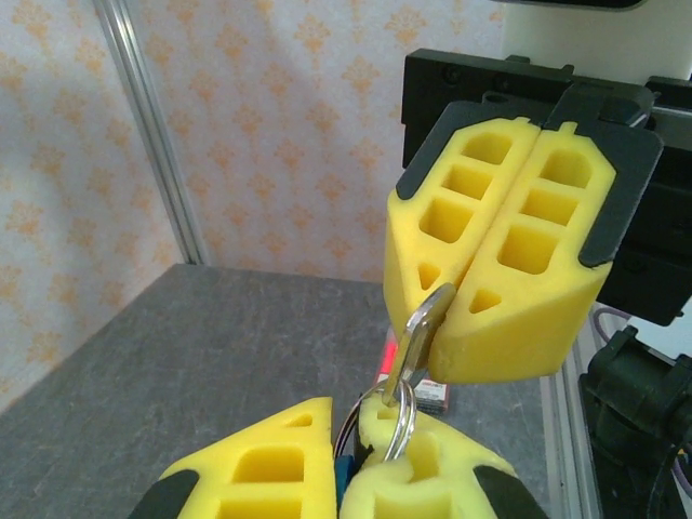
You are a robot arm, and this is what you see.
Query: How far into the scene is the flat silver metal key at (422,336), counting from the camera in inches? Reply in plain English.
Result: In camera coordinates, the flat silver metal key at (422,336) has a depth of 3.2 inches.
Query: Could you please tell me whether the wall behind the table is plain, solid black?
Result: No, it is pale with an orange floral pattern.
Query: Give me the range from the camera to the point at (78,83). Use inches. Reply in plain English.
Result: The point at (78,83) has a depth from the camera of 26.5 inches.
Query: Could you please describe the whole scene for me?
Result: Two pairs of yellow gripper fingers with black mounts face each other above a grey tabletop, with a shiny metal piece and a ring held between them. Behind the table are pale walls with an orange floral pattern and a metal strip in the corner. A small red and white item lies on the table partly hidden behind the grippers, and black equipment is visible on the right.
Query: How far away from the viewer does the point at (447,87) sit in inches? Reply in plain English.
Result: The camera sees the point at (447,87) at a depth of 5.3 inches.
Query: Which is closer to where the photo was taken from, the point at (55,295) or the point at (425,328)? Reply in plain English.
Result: Of the point at (55,295) and the point at (425,328), the one in front from the camera's view is the point at (425,328).
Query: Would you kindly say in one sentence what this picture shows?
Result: It shows yellow robot gripper fingers holding a small silver metal object with a ring over a grey table.
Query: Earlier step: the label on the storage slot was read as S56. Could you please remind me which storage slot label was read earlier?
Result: Slot label S56.
